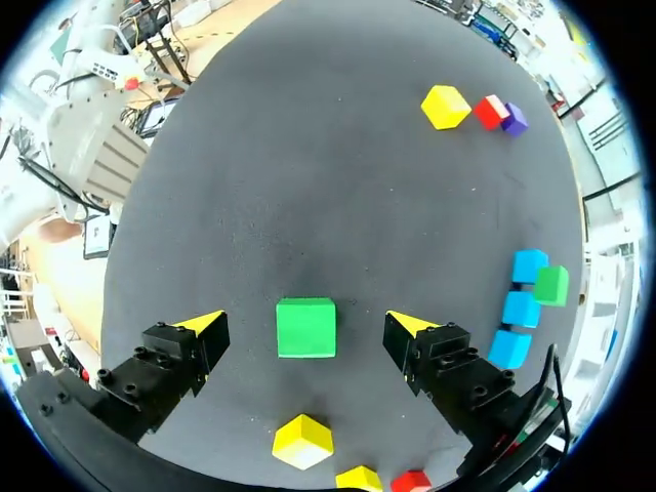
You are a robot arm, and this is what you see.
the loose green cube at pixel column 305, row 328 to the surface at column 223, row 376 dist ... 8.5 cm
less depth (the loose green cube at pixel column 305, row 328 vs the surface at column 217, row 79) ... the loose green cube at pixel column 305, row 328
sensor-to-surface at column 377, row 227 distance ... 14.0 cm
